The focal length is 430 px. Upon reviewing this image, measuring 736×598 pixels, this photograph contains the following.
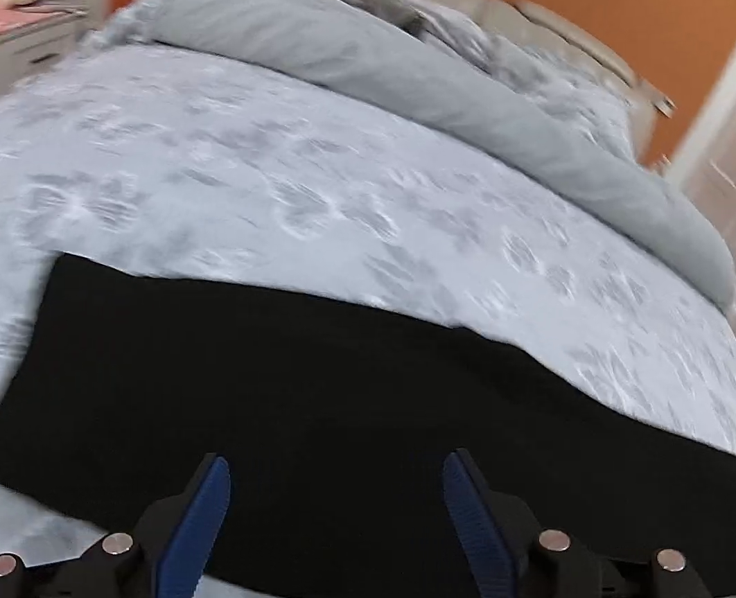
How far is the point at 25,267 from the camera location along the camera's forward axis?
264 millimetres

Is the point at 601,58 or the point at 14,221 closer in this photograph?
the point at 14,221

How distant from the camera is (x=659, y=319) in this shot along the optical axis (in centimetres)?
64.1

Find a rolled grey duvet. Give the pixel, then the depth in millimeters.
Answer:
(406, 68), 827 millimeters

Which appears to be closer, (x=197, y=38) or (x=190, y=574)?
(x=190, y=574)

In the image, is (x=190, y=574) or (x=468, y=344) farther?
(x=468, y=344)

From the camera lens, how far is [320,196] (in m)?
0.480

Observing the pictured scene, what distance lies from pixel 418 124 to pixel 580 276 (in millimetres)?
456

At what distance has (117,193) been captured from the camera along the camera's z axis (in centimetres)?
36.6

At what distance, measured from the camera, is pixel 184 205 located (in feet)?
1.270

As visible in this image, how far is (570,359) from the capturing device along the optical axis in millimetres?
435

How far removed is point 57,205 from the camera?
0.325 metres

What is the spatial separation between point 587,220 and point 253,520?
2.892ft

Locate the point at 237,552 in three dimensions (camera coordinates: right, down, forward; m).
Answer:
(-0.068, 0.133, 0.188)

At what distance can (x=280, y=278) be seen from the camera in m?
0.359

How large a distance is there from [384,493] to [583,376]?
29.4cm

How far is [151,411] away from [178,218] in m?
0.211

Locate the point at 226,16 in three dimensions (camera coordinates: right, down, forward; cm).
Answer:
(-29.6, -64.5, 76.5)
